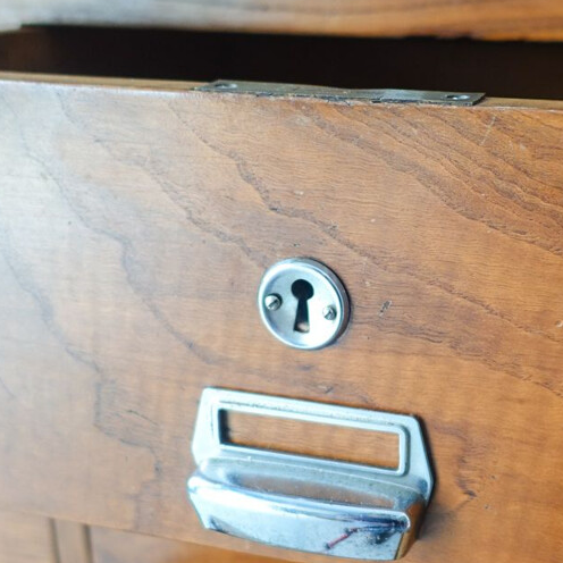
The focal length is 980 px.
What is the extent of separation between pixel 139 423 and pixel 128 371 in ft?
0.07

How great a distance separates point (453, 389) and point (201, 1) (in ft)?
0.84

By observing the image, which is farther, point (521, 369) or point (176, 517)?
point (176, 517)

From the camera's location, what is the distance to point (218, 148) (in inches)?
12.2

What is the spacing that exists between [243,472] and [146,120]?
126mm

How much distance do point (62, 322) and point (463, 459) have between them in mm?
151

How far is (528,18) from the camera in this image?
440 mm

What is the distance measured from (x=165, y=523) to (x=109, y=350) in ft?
0.25

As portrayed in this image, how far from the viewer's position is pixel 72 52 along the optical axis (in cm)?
53

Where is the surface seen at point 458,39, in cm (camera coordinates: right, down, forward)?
(8, -11, 46)

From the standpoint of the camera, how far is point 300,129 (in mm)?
301

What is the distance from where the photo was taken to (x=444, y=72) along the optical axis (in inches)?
21.2

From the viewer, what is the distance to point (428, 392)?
12.5 inches

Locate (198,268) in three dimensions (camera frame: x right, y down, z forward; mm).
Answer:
(-28, -4, 327)

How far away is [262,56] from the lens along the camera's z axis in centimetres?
58

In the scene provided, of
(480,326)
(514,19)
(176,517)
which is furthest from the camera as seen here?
(514,19)

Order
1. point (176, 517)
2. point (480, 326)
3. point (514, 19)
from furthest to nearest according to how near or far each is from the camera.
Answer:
point (514, 19) → point (176, 517) → point (480, 326)

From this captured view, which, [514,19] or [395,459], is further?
[514,19]

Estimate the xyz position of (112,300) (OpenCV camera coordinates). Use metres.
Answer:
(-0.06, 0.01, 0.34)

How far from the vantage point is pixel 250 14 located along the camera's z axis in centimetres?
47

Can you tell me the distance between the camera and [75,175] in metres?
0.33

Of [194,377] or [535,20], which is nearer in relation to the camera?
[194,377]

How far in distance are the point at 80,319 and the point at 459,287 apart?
0.14 m
